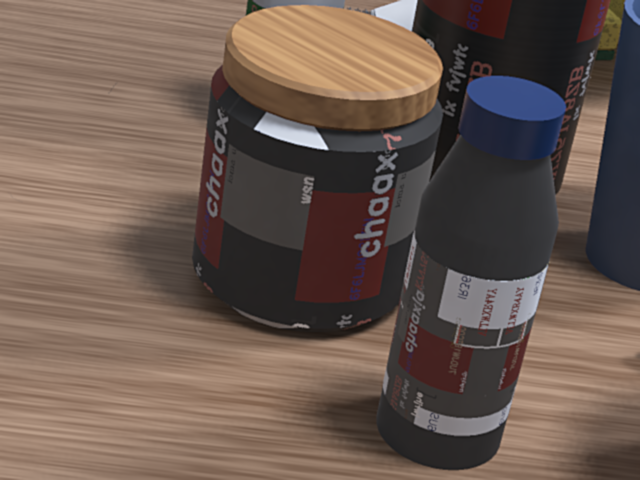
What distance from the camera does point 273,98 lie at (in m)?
0.47

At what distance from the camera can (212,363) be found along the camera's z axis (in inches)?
19.40

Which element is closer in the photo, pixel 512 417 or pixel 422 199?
pixel 422 199

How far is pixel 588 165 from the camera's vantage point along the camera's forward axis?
67.2 centimetres

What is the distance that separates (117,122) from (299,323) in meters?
0.18

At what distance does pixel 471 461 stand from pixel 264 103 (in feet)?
0.46

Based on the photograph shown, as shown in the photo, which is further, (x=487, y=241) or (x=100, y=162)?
(x=100, y=162)

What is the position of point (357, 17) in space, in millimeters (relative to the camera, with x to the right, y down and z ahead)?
(14, -84, 525)

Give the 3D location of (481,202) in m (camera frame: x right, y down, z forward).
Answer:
(0.048, -0.011, 0.414)

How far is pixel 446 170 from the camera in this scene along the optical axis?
0.42 meters

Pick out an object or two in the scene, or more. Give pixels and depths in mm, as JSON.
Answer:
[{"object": "bottle", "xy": [474, 279], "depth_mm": 422}]

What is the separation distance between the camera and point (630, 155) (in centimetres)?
55.1

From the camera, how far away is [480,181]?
0.41 metres

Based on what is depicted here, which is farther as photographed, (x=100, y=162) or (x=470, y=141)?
(x=100, y=162)

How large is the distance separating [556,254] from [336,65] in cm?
16.1

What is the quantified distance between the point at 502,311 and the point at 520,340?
1.8 centimetres

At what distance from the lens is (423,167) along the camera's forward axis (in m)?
0.50

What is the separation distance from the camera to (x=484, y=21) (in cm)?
56.7
